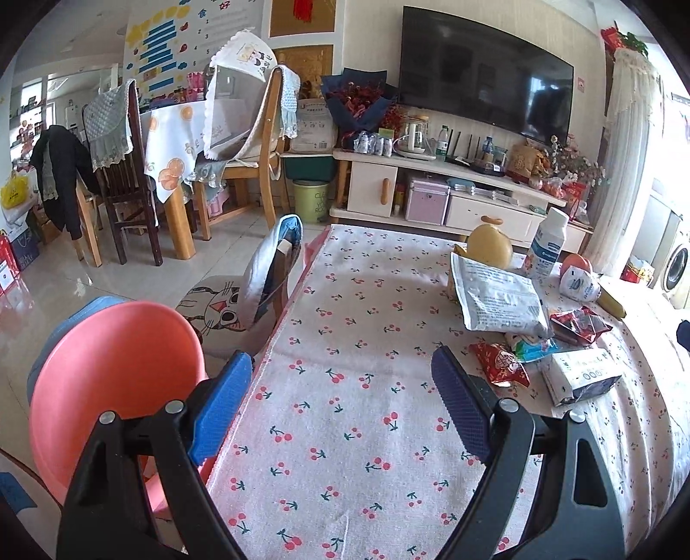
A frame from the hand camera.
Seen from the camera, of the point at x=265, y=374 and the point at x=371, y=205 the further one is the point at x=371, y=205.
The actual distance between the point at x=555, y=178 and the point at x=371, y=205 is close to 1235 millimeters.
The camera sees the point at x=464, y=117 at a depth of 1227 millimeters.
